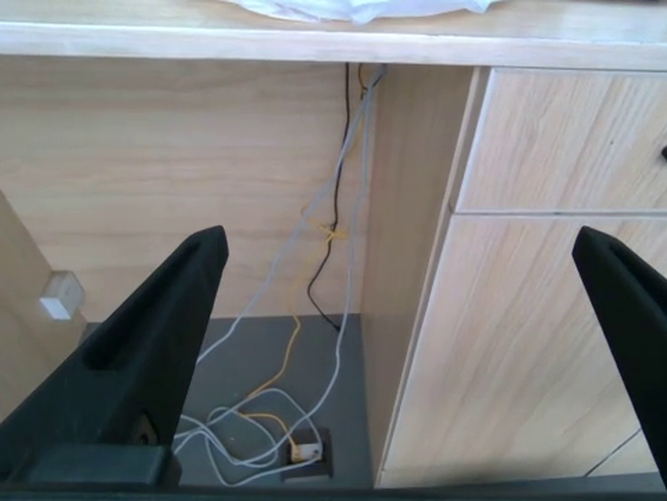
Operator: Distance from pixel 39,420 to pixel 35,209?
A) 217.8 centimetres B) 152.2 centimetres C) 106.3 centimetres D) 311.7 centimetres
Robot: C
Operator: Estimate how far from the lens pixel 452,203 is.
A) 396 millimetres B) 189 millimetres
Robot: A
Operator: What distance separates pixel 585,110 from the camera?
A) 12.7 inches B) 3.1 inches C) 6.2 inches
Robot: A
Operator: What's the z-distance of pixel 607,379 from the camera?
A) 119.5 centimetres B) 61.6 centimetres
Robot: B
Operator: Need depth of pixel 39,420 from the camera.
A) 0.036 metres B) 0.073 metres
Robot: B
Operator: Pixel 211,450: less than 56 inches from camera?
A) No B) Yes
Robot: B
